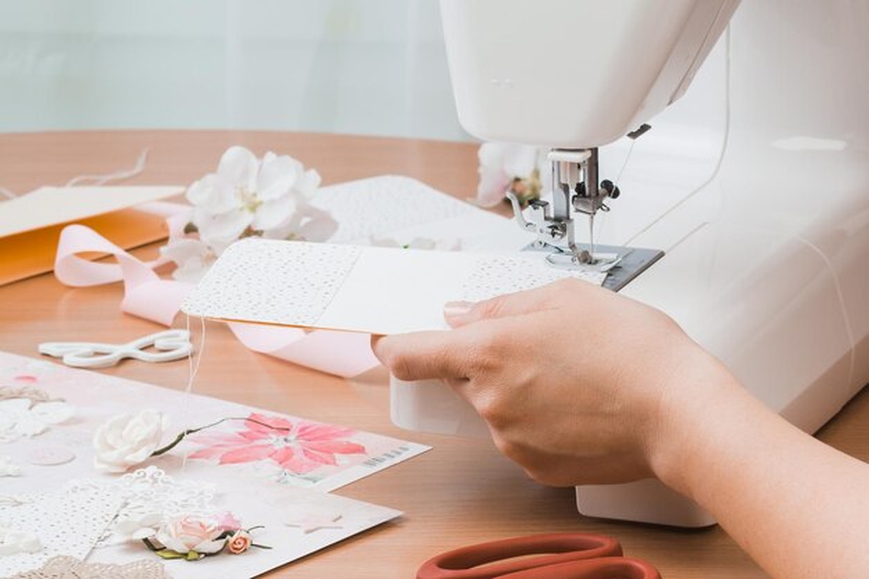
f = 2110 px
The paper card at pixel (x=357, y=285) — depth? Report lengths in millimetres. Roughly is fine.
~934 millimetres
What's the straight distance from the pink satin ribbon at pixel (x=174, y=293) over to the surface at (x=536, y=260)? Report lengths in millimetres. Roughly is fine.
~249 millimetres
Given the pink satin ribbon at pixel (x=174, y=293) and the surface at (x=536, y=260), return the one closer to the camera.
the surface at (x=536, y=260)
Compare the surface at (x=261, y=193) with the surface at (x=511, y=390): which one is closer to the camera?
the surface at (x=511, y=390)
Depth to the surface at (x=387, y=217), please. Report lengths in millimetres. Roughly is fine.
~1289 millimetres
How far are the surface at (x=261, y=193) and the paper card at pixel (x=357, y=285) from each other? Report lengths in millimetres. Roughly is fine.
~258 millimetres
